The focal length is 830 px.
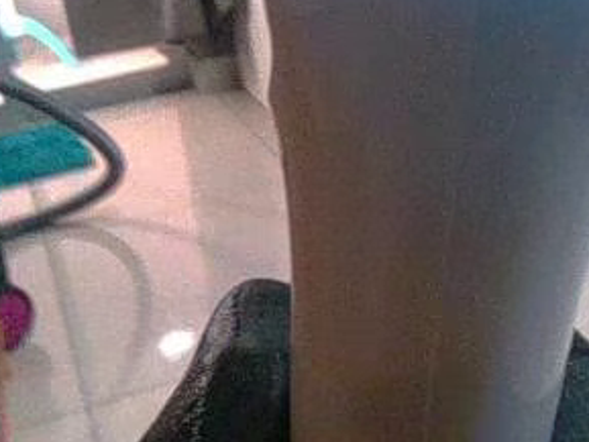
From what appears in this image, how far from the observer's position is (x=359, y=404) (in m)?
0.056

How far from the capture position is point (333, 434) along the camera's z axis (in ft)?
0.191

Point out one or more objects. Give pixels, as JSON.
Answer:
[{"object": "broom handle", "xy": [475, 129]}]

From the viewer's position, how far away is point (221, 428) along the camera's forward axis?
63 millimetres

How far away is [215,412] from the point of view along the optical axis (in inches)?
2.53

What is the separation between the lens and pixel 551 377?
0.056 metres
